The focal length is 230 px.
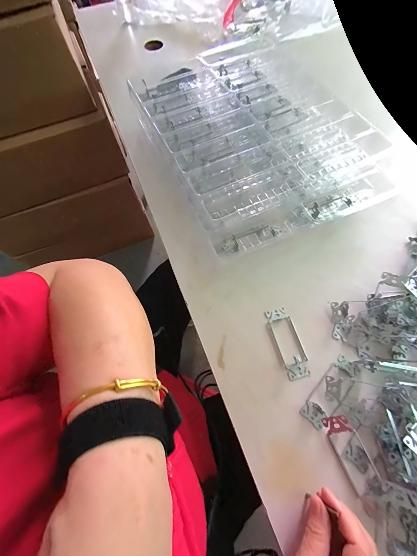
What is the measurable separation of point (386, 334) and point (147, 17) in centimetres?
108.9

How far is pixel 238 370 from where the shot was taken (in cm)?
34.3

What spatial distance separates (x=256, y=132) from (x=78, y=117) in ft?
1.980

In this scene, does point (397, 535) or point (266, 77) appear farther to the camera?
point (266, 77)

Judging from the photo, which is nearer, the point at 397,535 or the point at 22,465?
the point at 22,465

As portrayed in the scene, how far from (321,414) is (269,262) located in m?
0.234

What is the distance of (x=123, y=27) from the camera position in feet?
2.388

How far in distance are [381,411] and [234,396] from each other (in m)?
0.195

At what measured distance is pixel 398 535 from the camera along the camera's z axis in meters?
0.261

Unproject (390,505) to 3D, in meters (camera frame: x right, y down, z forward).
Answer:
(0.209, 0.261, 0.263)

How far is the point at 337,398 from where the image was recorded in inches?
12.52

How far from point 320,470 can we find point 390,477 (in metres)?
0.076

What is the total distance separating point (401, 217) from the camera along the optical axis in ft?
1.400

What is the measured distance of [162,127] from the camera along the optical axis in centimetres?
45.0

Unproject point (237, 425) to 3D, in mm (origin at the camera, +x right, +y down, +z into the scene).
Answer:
(40, 203, 316)

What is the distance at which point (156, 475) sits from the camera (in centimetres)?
11.3

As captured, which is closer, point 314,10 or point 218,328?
point 218,328

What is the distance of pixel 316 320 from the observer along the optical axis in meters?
0.368

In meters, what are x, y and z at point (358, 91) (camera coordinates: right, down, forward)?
(0.371, -0.462, 0.569)

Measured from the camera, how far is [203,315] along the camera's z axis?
378 mm

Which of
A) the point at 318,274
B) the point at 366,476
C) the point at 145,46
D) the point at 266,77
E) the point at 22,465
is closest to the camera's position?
the point at 22,465

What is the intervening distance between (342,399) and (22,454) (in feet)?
1.164

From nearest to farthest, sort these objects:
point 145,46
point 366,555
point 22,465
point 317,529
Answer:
point 22,465
point 366,555
point 317,529
point 145,46
